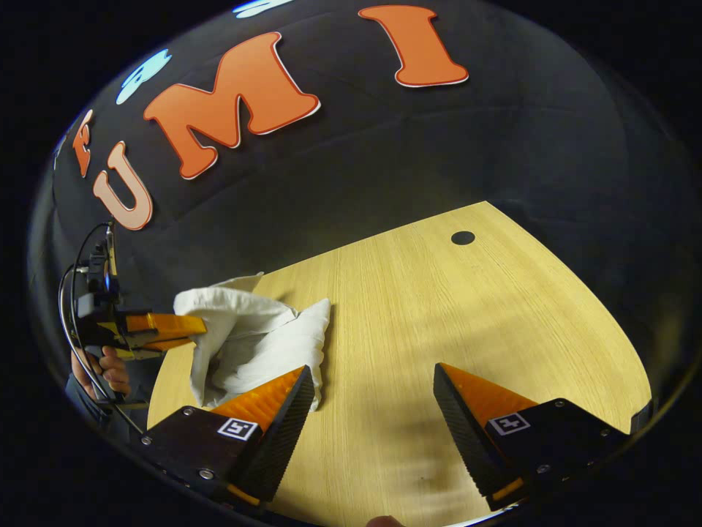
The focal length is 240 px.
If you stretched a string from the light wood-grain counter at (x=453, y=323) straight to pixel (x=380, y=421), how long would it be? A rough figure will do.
20 centimeters
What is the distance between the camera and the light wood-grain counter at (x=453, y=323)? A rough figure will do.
33 centimeters
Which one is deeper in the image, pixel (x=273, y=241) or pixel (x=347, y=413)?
pixel (x=273, y=241)
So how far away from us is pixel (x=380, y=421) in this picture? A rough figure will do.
25 centimeters
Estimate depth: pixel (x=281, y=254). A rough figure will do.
66 centimeters
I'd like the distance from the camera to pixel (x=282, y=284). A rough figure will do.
64 centimeters
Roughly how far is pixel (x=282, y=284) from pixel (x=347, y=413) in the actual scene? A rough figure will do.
45 centimeters
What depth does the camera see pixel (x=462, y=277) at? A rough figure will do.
39 centimeters
